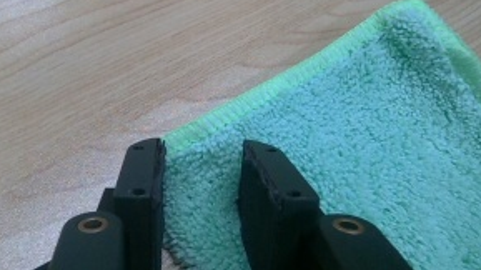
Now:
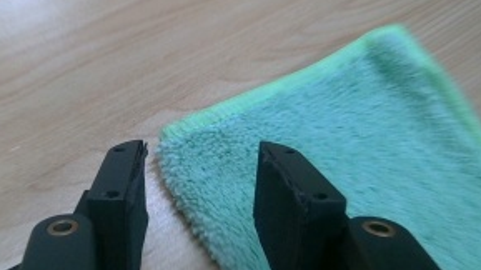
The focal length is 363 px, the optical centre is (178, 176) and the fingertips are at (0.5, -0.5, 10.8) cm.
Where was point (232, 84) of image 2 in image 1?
[251, 70]
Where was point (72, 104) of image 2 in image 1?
[61, 90]
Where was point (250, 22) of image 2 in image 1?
out of view
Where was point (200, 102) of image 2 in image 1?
[215, 92]
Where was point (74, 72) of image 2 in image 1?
[63, 51]
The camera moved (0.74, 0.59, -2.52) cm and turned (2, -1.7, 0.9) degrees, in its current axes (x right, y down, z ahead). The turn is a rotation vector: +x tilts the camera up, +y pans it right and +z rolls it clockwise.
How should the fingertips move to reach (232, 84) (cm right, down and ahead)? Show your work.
Same point in image 1: (251, 70)
Lens distortion: small
With the camera's turn undone = (251, 70) rotated by (-2, 1.7, -0.9) degrees = (260, 82)
Parallax in x = 260 − 232 = 28 px
Pixels from centre = 260 − 178 = 82 px
Depth = (focal length × move right − pixels from centre × move ahead) / parallax = (363 × 0.74 − 82 × (-2.52)) / 28 = (268.62 − (-206.64)) / 28 = 475.26 / 28 = 17.0 cm
Right of the camera = (x − centre x) × depth / focal length = (232 − 178) × 17.0 / 363 = 2.5 cm
Down from the camera = (y − centre y) × depth / focal length = (84 − 176) × 17.0 / 363 = -4.3 cm
From the fingertips = (right, down, depth) − fingertips = (2.5, -4.3, 17.0) − (0.5, -0.5, 10.8) = (2.0, -3.8, 6.2) cm
Between the fingers? no
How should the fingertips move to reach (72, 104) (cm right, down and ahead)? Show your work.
Same point in image 1: (61, 90)
Lens distortion: small
With the camera's turn undone = (61, 90) rotated by (-2, 1.7, -0.9) degrees = (72, 106)
Parallax in y = 106 − 104 = 2 px, too small to triangulate
Estimated depth ≈ 14.9 cm
Right of the camera = (x − centre x) × depth / focal length = (72 − 178) × 14.9 / 363 = -4.4 cm
Down from the camera = (y − centre y) × depth / focal length = (104 − 176) × 14.9 / 363 = -3.0 cm
From the fingertips = (right, down, depth) − fingertips = (-4.4, -3.0, 14.9) − (0.5, -0.5, 10.8) = (-4.9, -2.5, 4.1) cm
Between the fingers? no
